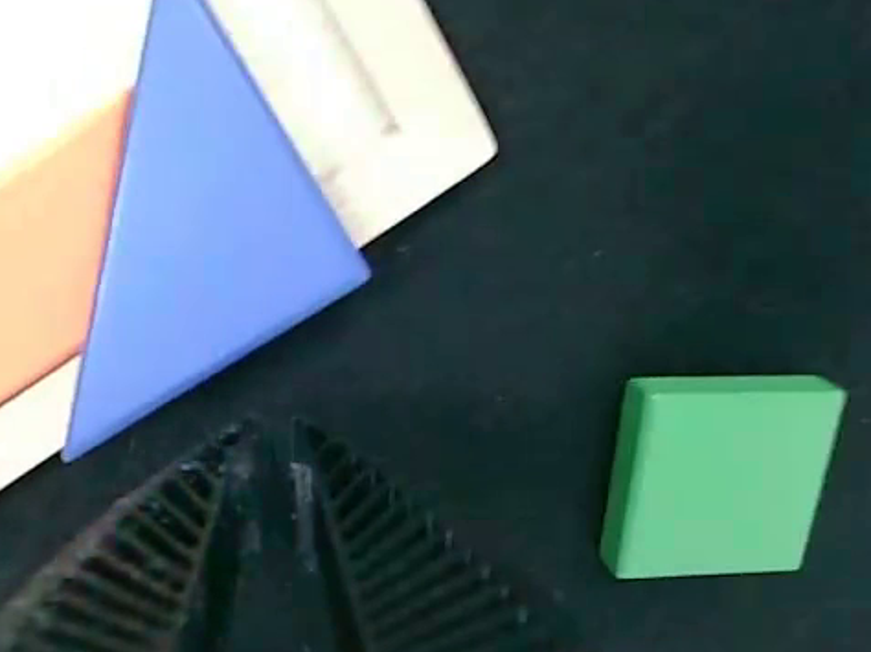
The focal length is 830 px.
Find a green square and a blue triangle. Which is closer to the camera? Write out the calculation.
Green square: pixel (721, 478), depth ~ 14.2 cm
Blue triangle: pixel (204, 215), depth ~ 11.6 cm
Comparison: 11.6 < 14.2
Closer: blue triangle
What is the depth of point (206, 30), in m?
0.109
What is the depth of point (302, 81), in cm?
11.9
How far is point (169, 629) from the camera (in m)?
0.088
